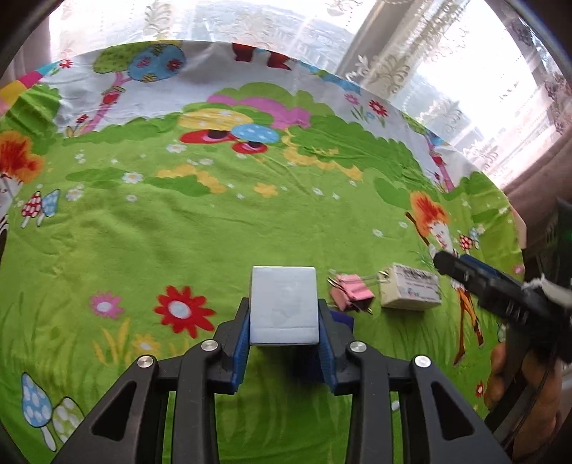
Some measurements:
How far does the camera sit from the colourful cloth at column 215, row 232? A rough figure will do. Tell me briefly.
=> 6 inches, roughly.
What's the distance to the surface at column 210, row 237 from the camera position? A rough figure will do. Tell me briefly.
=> About 6 inches.
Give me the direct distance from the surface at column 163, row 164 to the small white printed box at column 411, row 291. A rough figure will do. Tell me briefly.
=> Best guess: 10 inches.
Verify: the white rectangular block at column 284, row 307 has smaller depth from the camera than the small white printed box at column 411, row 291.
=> yes
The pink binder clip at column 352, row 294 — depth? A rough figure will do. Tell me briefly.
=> Close to 6 inches.
